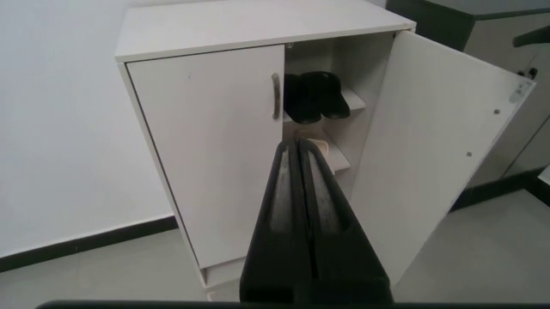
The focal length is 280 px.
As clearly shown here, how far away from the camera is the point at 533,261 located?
2.863 feet

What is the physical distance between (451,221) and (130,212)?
104.9cm

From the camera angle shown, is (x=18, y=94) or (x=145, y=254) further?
(x=145, y=254)

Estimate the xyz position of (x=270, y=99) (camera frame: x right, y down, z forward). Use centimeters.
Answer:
(-0.6, -9.0, 43.7)

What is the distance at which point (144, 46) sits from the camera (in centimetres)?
34.1

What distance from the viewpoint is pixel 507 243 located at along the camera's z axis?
3.006 feet

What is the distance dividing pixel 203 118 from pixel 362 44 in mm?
360

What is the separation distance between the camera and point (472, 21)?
1.559ft

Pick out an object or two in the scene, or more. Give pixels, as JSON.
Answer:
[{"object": "white slippers", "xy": [325, 154]}]

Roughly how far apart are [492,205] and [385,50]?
877 millimetres

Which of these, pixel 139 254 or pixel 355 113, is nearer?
pixel 355 113

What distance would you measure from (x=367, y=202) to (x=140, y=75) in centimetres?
55.4

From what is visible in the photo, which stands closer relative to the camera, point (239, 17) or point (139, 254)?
point (239, 17)

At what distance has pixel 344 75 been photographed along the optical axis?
658 millimetres

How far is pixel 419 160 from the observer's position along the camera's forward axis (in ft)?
1.618

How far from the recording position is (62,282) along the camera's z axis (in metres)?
0.796

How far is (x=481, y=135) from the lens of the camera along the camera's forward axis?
37.9cm

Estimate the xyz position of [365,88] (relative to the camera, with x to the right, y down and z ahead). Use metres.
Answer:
(0.190, -0.144, 0.586)
